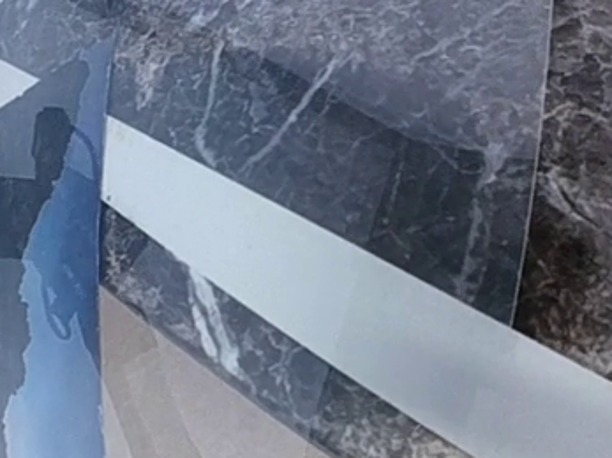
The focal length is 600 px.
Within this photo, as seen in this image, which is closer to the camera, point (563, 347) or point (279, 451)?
point (563, 347)

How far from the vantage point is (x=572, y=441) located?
0.309 ft

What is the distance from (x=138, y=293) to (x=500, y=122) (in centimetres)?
11.3

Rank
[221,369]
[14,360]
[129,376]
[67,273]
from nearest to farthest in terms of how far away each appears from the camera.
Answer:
[221,369] < [129,376] < [67,273] < [14,360]

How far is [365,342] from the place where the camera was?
12.3 cm

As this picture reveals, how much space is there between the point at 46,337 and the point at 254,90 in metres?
0.119

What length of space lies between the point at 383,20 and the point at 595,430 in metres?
0.096

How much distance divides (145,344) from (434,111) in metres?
0.102

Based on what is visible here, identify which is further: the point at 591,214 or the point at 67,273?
the point at 67,273

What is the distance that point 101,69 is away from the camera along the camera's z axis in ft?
0.658

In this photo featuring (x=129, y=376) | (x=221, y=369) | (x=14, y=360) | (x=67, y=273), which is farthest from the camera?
(x=14, y=360)

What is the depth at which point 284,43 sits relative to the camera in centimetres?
14.8

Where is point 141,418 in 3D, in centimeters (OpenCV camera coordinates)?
(-4.7, 5.4, 16.3)

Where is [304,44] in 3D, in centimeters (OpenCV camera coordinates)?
(-0.1, -4.5, 14.4)

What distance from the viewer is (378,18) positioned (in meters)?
0.132

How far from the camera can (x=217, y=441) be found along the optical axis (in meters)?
0.144

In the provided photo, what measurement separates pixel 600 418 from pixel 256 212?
0.297ft

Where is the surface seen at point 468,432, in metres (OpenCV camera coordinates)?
(0.030, 0.038, 0.107)

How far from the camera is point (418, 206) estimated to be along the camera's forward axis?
12.0cm

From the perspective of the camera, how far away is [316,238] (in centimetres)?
13.5

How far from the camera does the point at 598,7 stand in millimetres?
101

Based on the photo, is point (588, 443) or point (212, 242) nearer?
point (588, 443)
